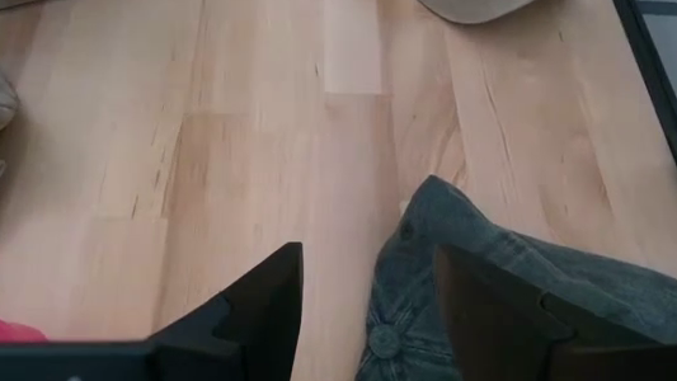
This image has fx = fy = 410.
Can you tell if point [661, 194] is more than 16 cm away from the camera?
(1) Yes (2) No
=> 1
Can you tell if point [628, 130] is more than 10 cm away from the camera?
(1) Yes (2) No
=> 1
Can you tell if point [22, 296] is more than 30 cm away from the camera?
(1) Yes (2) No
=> 2
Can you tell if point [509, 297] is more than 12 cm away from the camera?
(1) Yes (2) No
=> 2
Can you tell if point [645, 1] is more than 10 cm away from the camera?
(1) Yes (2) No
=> 1
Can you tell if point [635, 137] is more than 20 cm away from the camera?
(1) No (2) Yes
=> 2
